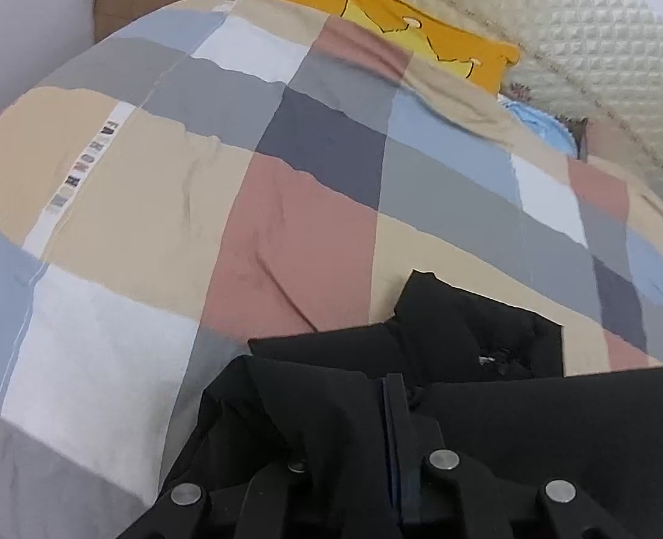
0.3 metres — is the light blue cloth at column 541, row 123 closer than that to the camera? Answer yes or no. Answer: No.
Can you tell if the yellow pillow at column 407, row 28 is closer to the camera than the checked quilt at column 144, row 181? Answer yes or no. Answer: No.
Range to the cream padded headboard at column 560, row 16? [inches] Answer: Approximately 26.7 inches.
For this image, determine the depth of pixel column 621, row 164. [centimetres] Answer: Approximately 76.1 centimetres.
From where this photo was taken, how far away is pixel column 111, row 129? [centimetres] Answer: It's 40.0 centimetres away.
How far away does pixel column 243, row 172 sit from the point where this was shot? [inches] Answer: Pixel column 243, row 172 sits about 17.1 inches away.
